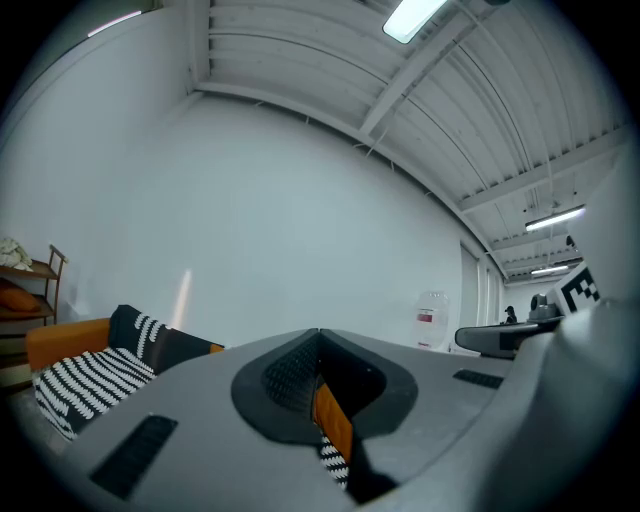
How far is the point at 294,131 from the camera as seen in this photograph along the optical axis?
1.200 metres

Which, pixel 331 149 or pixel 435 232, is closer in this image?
pixel 331 149

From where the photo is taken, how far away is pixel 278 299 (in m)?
0.919

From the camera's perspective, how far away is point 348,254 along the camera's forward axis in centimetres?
115.1

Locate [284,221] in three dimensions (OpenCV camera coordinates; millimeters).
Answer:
(-244, -239, 1022)

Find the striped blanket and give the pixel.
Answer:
[84, 386]

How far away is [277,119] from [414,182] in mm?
1813

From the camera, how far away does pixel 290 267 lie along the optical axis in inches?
38.71

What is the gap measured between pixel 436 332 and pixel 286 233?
4.533 feet

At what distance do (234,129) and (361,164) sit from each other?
1.267 meters

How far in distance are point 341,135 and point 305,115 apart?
0.447 metres

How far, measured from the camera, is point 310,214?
110.0 centimetres

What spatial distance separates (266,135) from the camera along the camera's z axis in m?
1.093

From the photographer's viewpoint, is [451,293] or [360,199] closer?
[360,199]

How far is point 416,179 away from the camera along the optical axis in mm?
1710

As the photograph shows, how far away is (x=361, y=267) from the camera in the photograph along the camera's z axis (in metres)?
1.172

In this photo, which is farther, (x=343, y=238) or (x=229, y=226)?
(x=343, y=238)

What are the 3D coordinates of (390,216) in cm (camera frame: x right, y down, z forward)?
(70.7, -39.2, 140.1)
